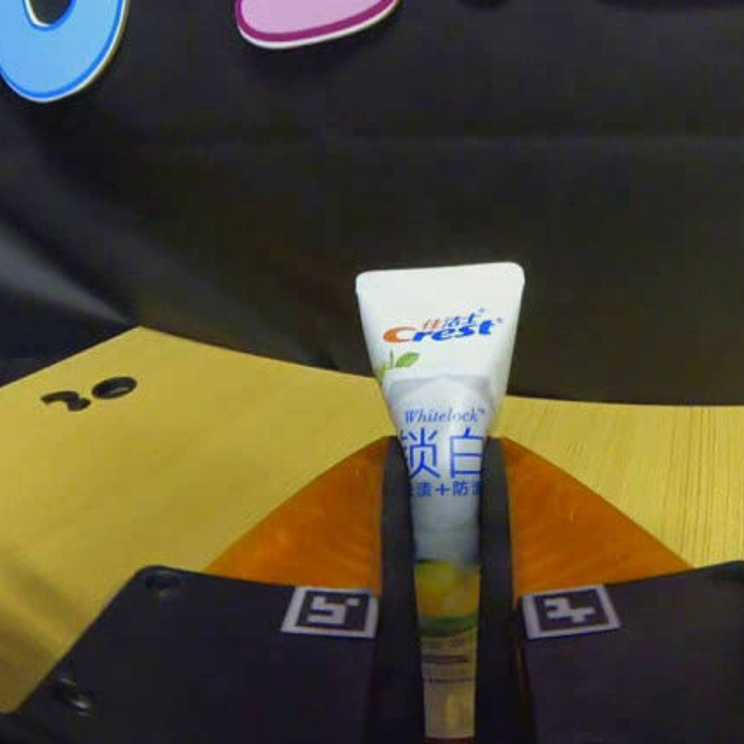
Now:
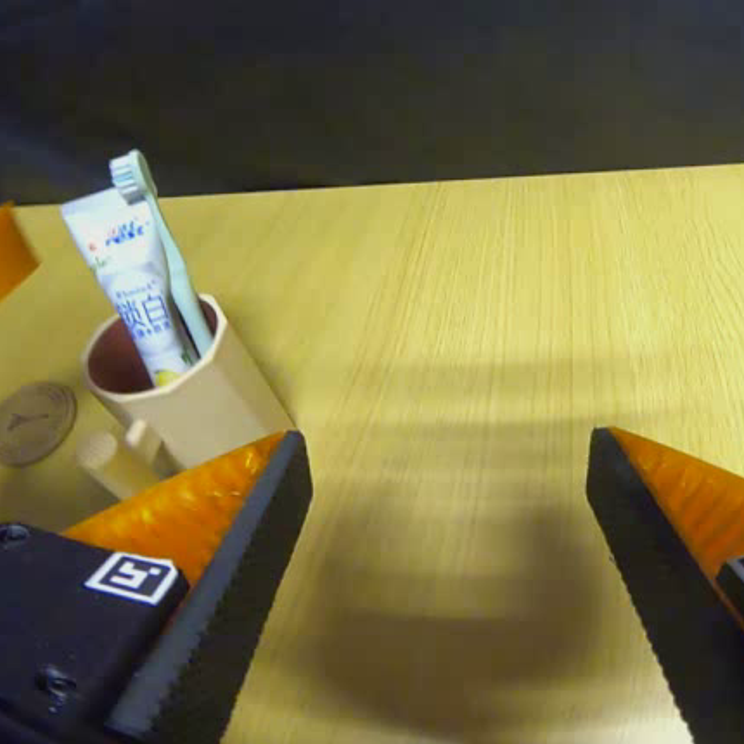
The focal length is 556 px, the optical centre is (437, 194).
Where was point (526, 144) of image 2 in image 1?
out of view
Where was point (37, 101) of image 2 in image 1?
[227, 237]
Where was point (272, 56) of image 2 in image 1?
[572, 250]
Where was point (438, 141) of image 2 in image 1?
[735, 365]
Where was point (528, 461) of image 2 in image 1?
out of view
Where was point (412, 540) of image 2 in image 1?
out of view
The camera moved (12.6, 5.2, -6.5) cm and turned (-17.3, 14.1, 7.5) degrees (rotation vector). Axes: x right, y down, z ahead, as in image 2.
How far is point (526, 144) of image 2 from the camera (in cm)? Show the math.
In image 1: out of view, so can't triangulate
Depth ~ 45.2 cm
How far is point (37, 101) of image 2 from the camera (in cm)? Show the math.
In image 1: (227, 237)
Lens distortion: too large to triangulate
Depth ~ 46.2 cm
